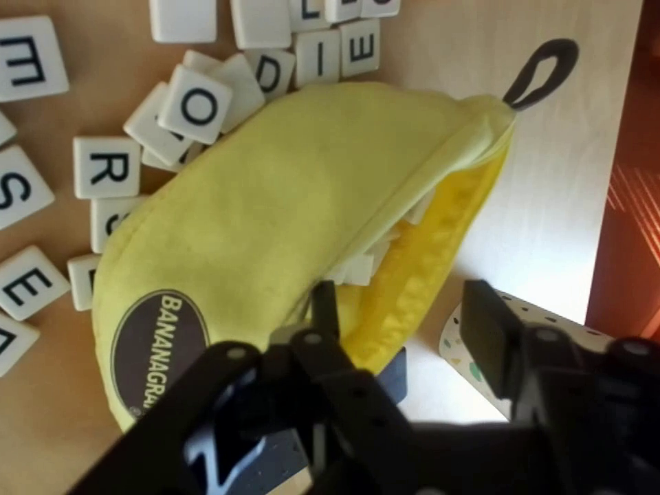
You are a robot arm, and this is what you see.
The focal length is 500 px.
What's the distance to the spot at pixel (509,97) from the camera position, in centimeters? roughly 20.6 cm
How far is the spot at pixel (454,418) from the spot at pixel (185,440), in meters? roughly 0.337 m
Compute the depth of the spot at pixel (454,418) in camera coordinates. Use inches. roughly 15.3 in
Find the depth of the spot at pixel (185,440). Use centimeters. roughly 8.9 cm
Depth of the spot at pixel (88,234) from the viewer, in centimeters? roughly 15.4 cm
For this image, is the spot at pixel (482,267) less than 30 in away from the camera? yes
